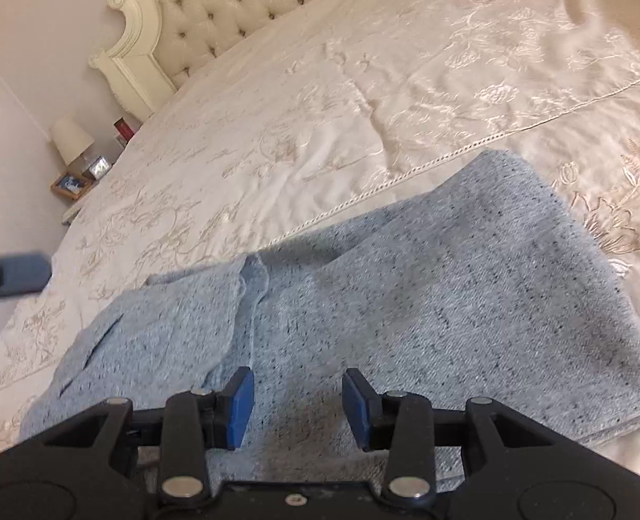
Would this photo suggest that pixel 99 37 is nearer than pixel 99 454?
No

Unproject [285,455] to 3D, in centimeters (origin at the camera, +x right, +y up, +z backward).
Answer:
(-1.6, -9.4, -16.9)

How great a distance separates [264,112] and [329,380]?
58.0 centimetres

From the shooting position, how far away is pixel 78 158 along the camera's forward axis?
71.59 inches

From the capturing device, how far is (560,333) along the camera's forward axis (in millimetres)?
144

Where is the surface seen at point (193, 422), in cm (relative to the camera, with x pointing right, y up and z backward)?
(-2.6, -3.4, -7.3)

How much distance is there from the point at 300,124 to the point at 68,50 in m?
1.93

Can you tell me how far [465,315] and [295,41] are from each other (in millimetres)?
1324

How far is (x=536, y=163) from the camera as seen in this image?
24.6 cm

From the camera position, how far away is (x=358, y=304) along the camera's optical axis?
0.722ft

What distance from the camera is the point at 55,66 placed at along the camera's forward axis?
157.3 centimetres

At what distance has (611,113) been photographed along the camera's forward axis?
0.24 meters

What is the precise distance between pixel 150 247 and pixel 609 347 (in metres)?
0.48

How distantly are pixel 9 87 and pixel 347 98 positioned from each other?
7.488 ft

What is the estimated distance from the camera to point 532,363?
144 mm

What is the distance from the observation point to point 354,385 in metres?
0.11

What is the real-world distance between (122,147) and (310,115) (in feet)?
5.98

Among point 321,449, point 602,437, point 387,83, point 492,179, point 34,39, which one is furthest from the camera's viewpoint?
point 34,39

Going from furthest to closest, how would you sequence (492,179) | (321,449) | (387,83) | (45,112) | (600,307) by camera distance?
(45,112)
(387,83)
(492,179)
(321,449)
(600,307)

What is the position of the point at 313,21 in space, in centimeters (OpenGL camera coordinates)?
(-1.3, 89.9, -126.5)

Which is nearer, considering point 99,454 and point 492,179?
point 99,454

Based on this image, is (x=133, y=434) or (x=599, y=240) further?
(x=599, y=240)

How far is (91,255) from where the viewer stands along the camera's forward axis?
590mm
